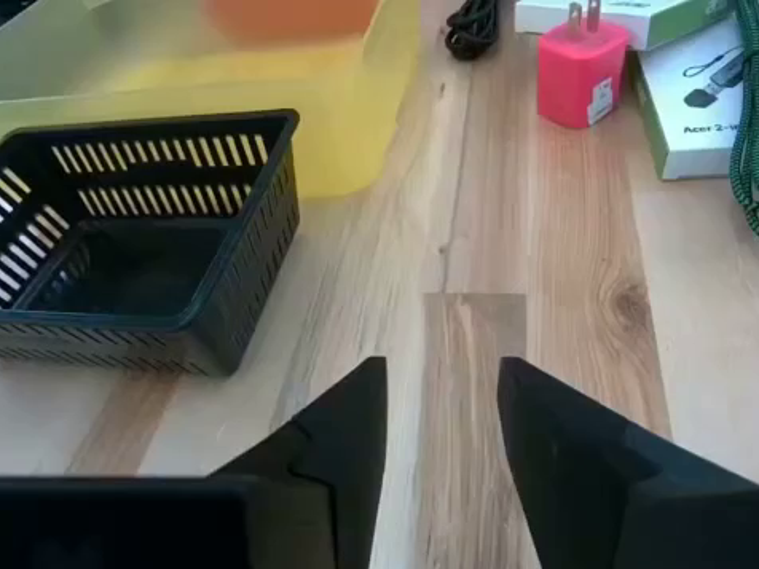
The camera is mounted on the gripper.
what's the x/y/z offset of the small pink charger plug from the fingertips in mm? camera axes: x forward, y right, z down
(125, 73, -129)
